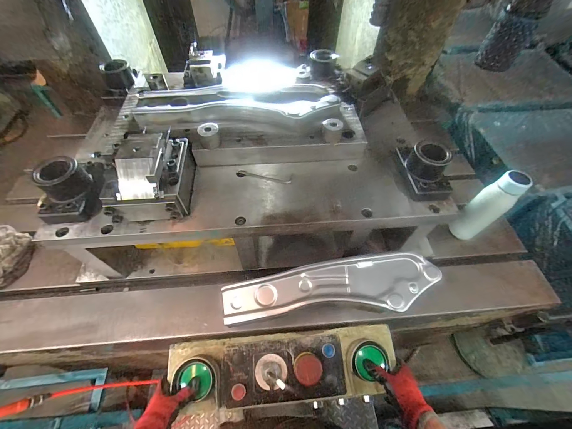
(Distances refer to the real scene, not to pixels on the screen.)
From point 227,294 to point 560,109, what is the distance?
2.580 meters

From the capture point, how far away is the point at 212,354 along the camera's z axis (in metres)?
0.575

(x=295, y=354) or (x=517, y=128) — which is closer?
(x=295, y=354)

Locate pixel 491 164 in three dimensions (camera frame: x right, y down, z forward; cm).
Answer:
(138.5, -33.6, 174.7)

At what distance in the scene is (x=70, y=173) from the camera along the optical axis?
18.08 inches

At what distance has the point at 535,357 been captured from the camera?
1.589 m

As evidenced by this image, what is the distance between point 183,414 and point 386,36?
65.29 inches

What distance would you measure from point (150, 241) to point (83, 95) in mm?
855

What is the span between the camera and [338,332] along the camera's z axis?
605mm

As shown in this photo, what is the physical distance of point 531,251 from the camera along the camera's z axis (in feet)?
4.942

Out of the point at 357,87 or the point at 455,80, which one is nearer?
the point at 357,87

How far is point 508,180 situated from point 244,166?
57.9 centimetres

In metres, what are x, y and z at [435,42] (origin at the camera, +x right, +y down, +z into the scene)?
(0.516, -0.593, 0.892)

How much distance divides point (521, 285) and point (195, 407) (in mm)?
1277

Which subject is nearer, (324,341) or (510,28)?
(510,28)

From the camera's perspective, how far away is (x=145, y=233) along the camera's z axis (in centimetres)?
47.0

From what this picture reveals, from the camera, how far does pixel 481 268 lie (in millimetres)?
660

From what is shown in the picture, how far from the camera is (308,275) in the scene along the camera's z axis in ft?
1.781

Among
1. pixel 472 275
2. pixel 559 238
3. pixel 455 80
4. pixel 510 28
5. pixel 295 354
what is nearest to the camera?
pixel 510 28

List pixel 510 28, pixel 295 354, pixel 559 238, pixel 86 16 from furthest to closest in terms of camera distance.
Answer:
pixel 559 238, pixel 86 16, pixel 295 354, pixel 510 28

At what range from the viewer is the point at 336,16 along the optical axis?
4.534ft

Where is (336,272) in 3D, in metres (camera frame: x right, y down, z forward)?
(0.105, 0.123, 0.544)

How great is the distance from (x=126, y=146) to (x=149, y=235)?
15.9 centimetres
